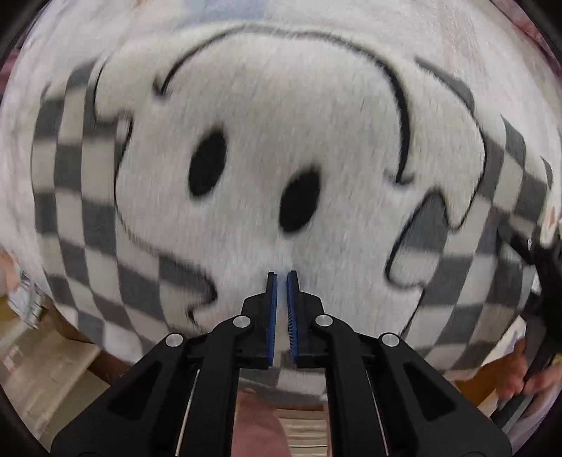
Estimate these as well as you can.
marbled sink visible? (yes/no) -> No.
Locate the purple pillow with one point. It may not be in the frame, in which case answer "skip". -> skip
